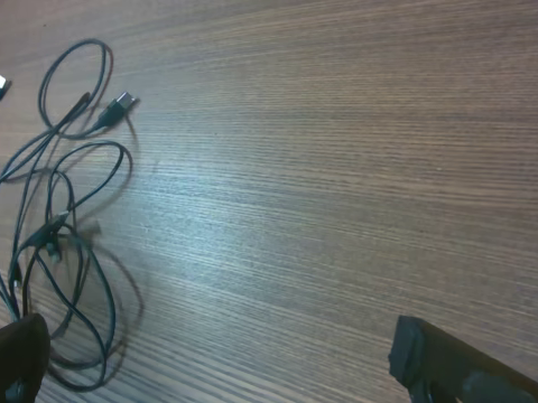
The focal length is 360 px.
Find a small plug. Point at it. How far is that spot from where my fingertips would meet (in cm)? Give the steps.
Where the fingertips would meet: pixel (225, 334), depth ≈ 9.5 cm
Small plug: pixel (113, 113), depth ≈ 35.4 cm
Forward = object depth - fingertip depth = 35.4 - 9.5 = 25.9 cm
Right of the fingertips ≈ -10.9 cm
Down from the fingertips ≈ -12.0 cm
Straight-line distance = sqrt(forward^2 + right^2 + down^2) = sqrt(25.9^2 + (-10.9)^2 + (-12.0)^2) = 30.6 cm
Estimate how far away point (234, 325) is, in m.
0.248
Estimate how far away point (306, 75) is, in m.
0.273
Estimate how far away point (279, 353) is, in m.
0.229
